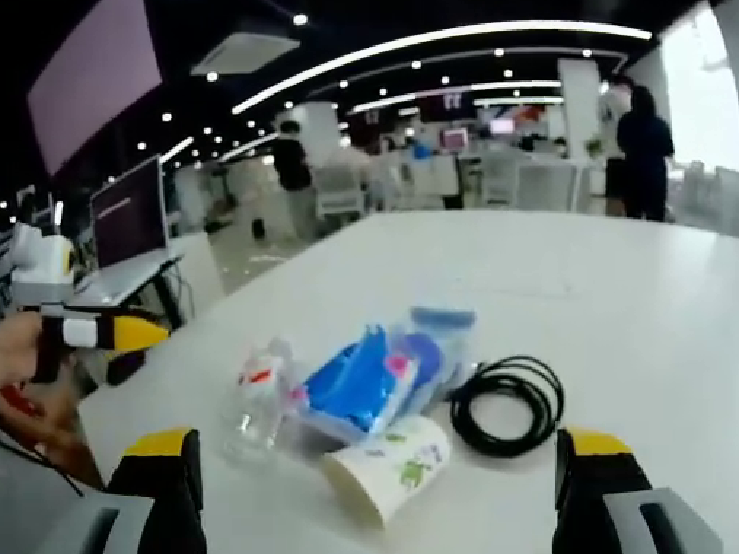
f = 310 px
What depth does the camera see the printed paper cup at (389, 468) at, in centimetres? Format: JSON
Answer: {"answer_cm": 17.2}
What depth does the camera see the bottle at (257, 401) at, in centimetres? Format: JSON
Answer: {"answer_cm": 27.2}
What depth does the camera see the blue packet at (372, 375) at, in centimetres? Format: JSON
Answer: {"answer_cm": 30.2}
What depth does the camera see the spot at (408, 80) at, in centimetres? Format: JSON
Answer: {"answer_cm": 488.6}
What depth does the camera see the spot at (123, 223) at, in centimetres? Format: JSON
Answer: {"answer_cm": 58.6}
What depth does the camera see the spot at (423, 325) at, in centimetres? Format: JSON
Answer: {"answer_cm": 40.4}
